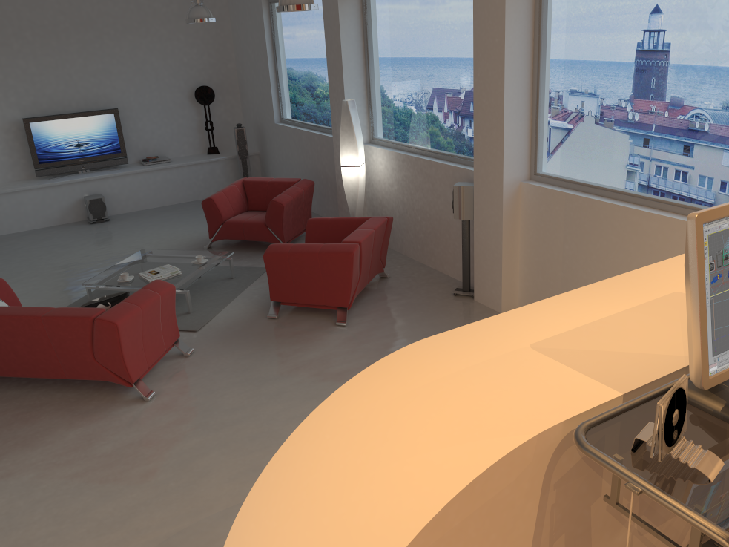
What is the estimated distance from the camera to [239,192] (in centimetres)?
861

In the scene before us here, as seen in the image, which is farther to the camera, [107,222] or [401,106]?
[107,222]

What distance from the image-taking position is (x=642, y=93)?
4.60 metres

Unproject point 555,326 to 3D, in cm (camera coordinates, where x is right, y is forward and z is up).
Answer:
(53, 182, -15)

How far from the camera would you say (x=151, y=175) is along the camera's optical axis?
1050 centimetres

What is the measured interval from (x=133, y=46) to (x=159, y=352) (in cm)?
687

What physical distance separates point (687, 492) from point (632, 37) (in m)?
4.16

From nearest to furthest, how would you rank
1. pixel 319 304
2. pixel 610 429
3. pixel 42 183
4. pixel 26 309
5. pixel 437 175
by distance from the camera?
pixel 610 429, pixel 26 309, pixel 319 304, pixel 437 175, pixel 42 183

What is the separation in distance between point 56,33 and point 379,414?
33.6 ft

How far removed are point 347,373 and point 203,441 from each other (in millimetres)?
1255

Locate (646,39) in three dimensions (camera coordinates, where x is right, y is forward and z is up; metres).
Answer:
(1.93, 4.48, 1.60)

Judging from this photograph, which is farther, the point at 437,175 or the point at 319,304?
the point at 437,175

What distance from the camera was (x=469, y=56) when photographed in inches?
241

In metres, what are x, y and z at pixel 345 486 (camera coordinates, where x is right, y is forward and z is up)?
(-0.04, 1.45, -0.47)

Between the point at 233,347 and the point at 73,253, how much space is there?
4.03 meters

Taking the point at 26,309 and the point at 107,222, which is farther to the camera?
the point at 107,222

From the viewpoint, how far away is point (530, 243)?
5777mm

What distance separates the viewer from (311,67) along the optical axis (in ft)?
29.7

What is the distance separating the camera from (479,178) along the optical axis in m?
5.88

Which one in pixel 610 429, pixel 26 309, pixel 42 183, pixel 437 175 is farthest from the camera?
pixel 42 183

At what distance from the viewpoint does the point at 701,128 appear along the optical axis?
14.0ft

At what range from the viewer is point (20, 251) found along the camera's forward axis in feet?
29.1

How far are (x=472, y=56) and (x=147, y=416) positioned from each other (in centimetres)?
420
